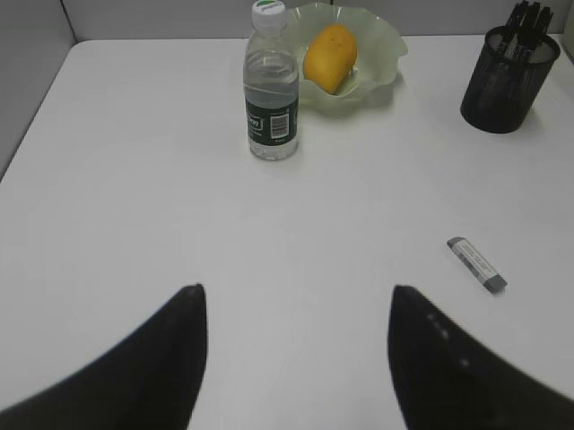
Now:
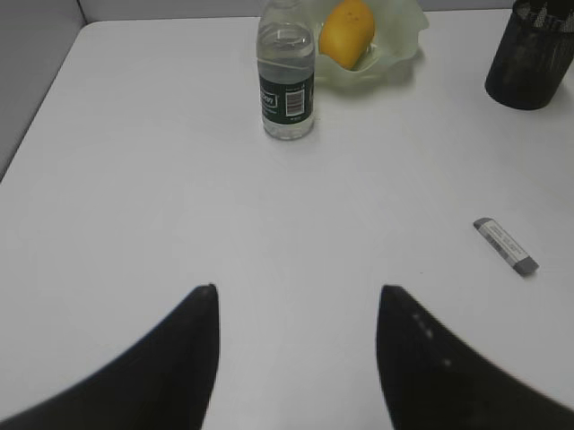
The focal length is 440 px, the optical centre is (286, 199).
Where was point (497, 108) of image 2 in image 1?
[472, 132]
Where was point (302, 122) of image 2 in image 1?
[287, 143]
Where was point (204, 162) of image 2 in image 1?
[191, 181]
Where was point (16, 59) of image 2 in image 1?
[8, 79]
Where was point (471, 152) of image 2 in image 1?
[446, 174]
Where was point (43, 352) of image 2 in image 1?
[33, 368]
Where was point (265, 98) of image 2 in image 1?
[251, 121]
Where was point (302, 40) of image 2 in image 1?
[287, 68]
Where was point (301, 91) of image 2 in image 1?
[286, 115]
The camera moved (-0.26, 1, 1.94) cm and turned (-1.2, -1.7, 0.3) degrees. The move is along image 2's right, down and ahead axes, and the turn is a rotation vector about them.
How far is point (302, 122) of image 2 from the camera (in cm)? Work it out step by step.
Match in image 1: (287, 143)
Lens distortion: small
With the camera's turn undone = (287, 143) rotated by (1.2, 1.7, -0.3) degrees = (300, 134)
Disparity in y = 134 − 122 = 12 px
Pixels from centre = 134 − 199 = -65 px
Depth = (focal length × move down − pixels from centre × move ahead) ÷ disparity = (440 × 1 − (-65) × 1.94) ÷ 12 = (440 − (-126.1)) ÷ 12 = 566.1 ÷ 12 = 47.2 cm
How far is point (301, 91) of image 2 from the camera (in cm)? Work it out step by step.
Match in image 1: (286, 115)
Lens distortion: small
With the camera's turn undone = (286, 115) rotated by (1.2, 1.7, -0.3) degrees = (299, 105)
Disparity in y = 105 − 91 = 14 px
Pixels from centre = 105 − 199 = -94 px
Depth = (focal length × move down − pixels from centre × move ahead) ÷ disparity = (440 × 1 − (-94) × 1.94) ÷ 14 = (440 − (-182.36)) ÷ 14 = 622.36 ÷ 14 = 44.5 cm
